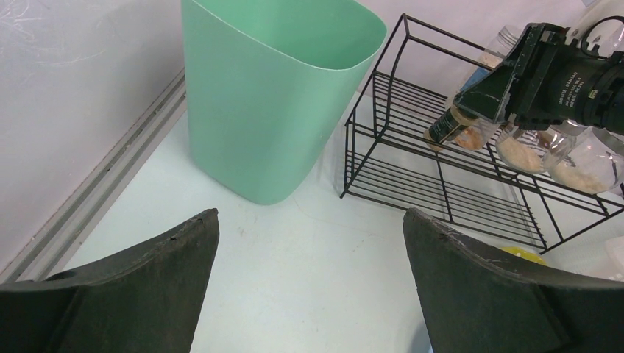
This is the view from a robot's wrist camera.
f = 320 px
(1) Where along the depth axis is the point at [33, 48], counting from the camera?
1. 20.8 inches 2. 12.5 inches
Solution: 2
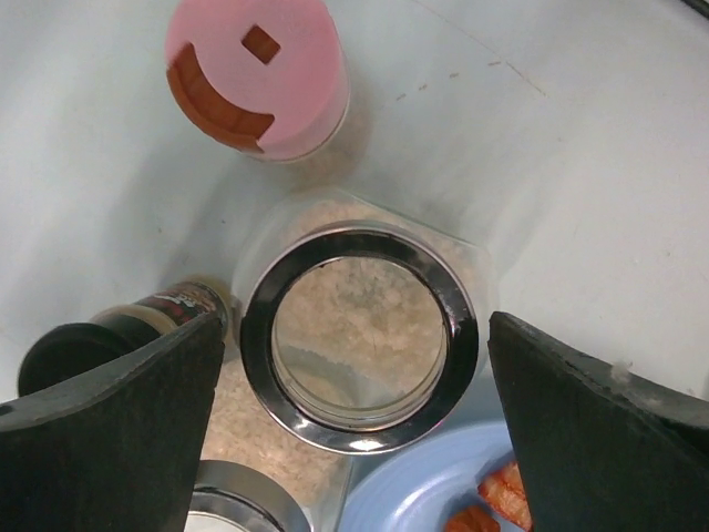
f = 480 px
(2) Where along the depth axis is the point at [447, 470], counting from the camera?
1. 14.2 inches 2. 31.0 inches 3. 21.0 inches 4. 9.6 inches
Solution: 4
